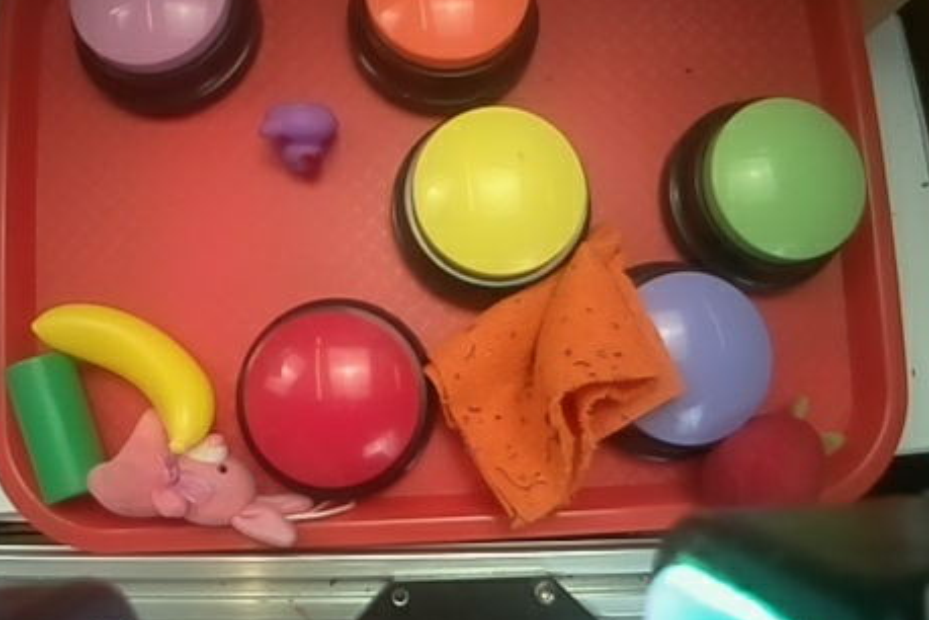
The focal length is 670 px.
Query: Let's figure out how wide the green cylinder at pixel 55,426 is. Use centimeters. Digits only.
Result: 2.9
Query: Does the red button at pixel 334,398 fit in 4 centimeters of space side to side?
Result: no
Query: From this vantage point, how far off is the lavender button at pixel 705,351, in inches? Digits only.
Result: 10.6
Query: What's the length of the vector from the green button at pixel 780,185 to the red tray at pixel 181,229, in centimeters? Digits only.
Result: 26.2
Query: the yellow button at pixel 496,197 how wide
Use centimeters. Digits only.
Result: 7.6
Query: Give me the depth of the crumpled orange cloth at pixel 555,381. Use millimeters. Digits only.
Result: 249
